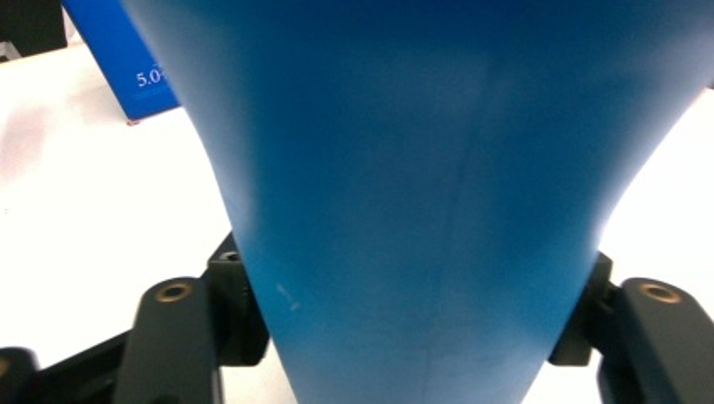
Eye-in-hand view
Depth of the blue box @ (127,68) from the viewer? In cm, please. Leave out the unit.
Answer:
27.8
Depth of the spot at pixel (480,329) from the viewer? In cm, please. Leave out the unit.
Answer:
5.6
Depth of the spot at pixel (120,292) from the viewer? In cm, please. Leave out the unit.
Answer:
18.4
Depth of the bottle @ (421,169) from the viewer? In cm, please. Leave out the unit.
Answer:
3.8
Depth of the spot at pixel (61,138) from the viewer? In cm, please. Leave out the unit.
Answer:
29.0
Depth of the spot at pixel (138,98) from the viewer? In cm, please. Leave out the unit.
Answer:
29.4
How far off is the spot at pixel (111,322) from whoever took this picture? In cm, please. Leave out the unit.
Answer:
17.2
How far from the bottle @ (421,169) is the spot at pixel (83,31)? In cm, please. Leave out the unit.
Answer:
31.2
